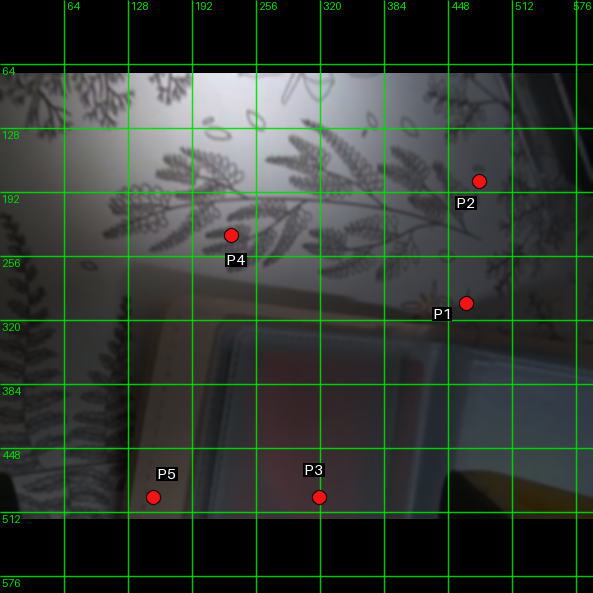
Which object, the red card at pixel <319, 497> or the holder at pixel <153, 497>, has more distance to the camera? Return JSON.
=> {"result": "red card"}
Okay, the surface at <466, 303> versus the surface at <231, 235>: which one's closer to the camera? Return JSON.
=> {"result": "surface at <231, 235>"}
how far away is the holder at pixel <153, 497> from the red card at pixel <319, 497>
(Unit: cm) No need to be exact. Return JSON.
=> {"result_cm": 4}
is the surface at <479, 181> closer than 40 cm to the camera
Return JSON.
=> {"result": true}
